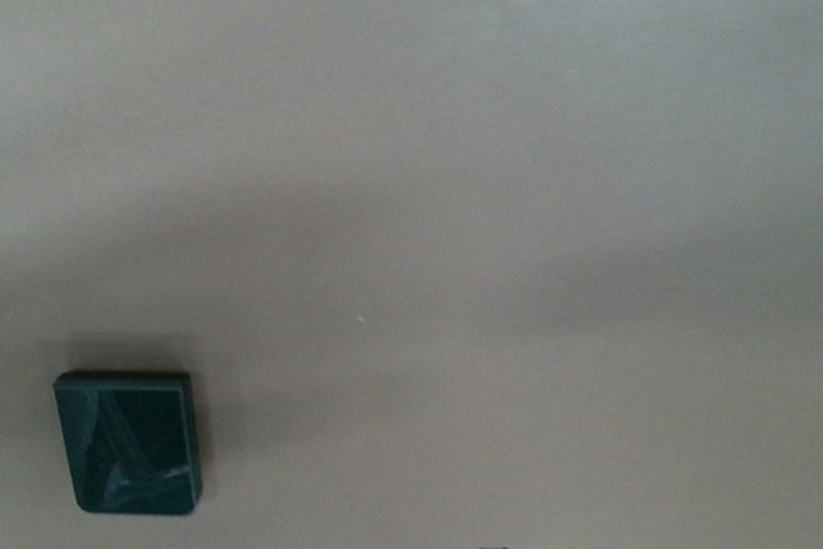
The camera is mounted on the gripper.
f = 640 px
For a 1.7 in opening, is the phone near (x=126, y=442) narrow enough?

no

